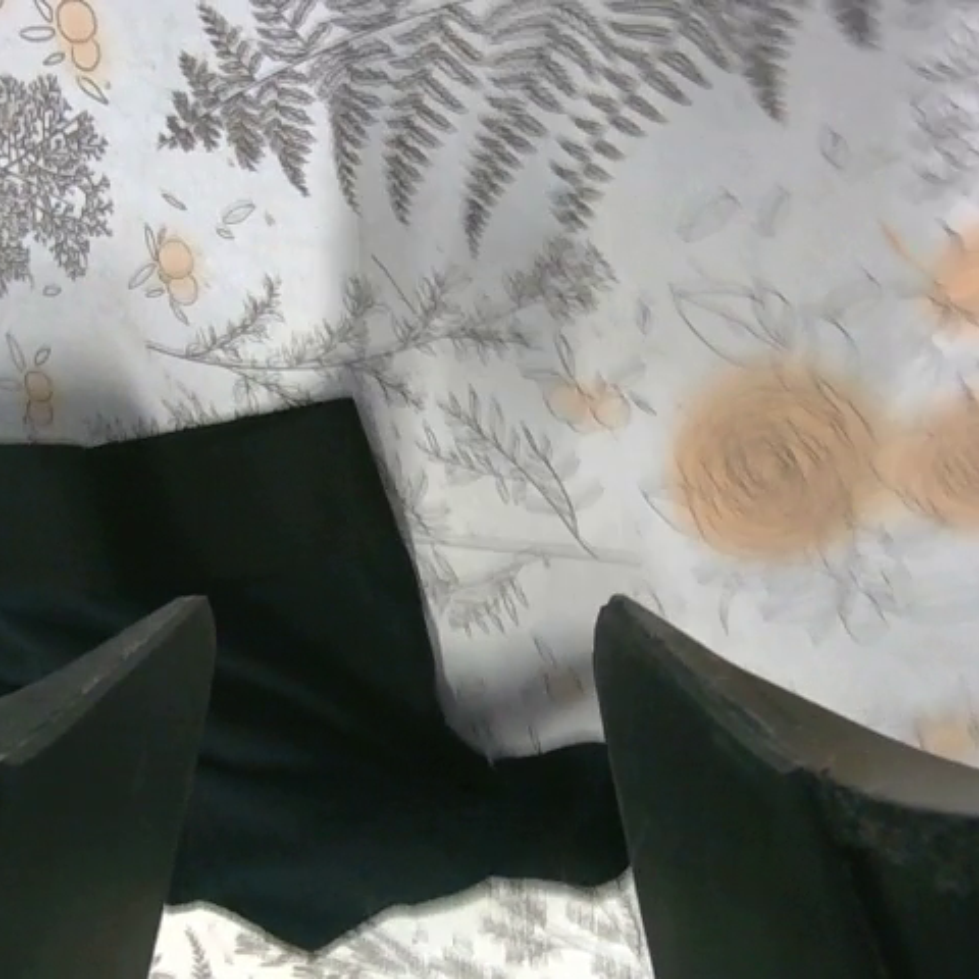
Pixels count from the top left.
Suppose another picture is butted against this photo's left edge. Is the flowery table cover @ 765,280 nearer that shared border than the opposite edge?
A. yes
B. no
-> B
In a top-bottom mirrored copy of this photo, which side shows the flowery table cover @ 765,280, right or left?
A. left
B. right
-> B
